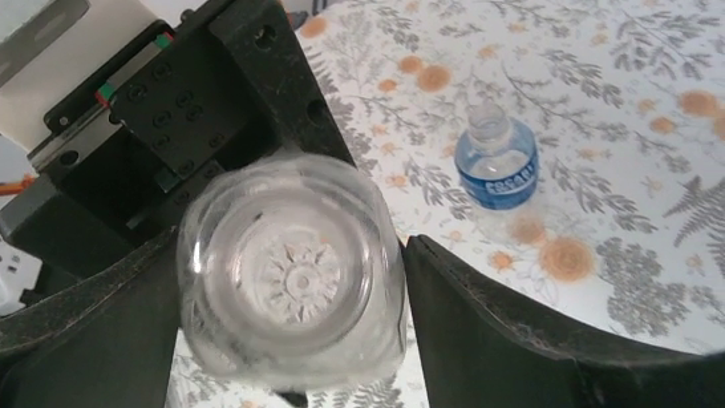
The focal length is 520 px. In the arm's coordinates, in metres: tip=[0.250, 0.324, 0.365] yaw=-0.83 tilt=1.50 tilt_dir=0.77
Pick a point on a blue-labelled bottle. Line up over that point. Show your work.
Blue-labelled bottle: pixel (495, 157)
Where the gripper would land: (296, 243)
Error right in the picture ≈ 0.070 m
Error up in the picture ≈ 0.168 m
Picture right, in the arm's axes = (cos(yaw), sin(yaw)) = (cos(-0.83), sin(-0.83)) = (0.675, -0.738)
Picture up, in the arm's axes = (-sin(yaw), cos(yaw)) = (0.738, 0.675)
Move = error right × picture right + error up × picture up = 0.070 × (0.675, -0.738) + 0.168 × (0.738, 0.675) = (0.171, 0.062) m
New position = tip + move = (0.250, 0.324) + (0.171, 0.062) = (0.421, 0.386) m
Length of the move = √(0.171² + 0.062²) = 0.182 m
Lined up before the move (within 0.02 m)? 0.182 ≥ 0.02, so no
